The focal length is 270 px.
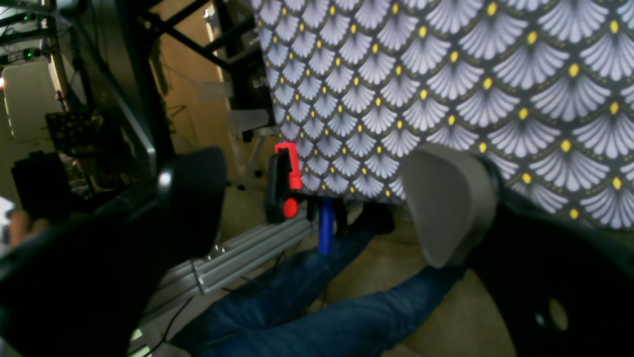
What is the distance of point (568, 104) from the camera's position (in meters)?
0.14

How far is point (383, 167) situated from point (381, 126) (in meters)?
0.04

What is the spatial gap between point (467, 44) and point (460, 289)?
0.88 metres

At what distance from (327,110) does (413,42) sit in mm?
96

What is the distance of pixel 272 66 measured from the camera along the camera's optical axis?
0.957 ft

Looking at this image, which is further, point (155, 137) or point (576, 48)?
point (155, 137)

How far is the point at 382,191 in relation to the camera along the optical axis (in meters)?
0.24

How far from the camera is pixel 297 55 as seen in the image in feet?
0.86

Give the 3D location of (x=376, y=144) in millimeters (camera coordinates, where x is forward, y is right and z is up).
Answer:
(230, 48, 32)

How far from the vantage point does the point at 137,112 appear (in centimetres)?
40.1

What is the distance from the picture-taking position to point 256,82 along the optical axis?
102.6cm

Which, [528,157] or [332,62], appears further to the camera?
[332,62]

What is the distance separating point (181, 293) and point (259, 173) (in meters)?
1.26

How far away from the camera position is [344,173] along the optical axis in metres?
0.27

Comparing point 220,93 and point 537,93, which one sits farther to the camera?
point 220,93

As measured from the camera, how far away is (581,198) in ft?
0.48

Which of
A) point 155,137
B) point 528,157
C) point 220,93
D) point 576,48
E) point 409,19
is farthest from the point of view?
point 220,93

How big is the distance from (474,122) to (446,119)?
18 millimetres

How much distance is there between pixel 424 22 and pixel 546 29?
0.221 feet

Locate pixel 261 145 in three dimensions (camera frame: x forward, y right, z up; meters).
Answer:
(1.536, -0.338, 0.206)

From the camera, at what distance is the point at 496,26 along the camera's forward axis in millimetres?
153

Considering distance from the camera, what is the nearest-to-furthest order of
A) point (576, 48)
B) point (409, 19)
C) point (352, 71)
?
point (576, 48) < point (409, 19) < point (352, 71)

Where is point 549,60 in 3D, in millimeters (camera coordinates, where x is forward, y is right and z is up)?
(141, 122, 64)
